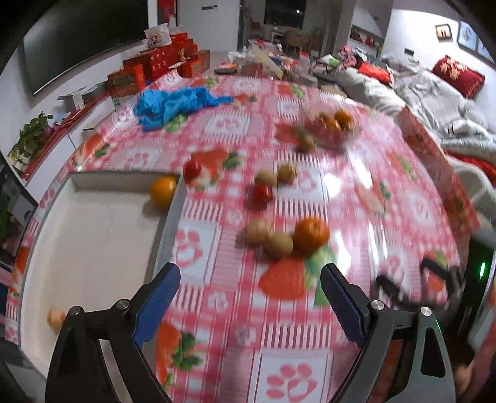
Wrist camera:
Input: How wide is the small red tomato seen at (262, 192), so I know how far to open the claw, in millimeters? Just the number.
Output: 23
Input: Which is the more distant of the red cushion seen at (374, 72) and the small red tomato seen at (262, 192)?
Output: red cushion
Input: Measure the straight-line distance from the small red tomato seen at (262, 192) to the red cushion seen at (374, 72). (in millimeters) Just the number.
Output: 2440
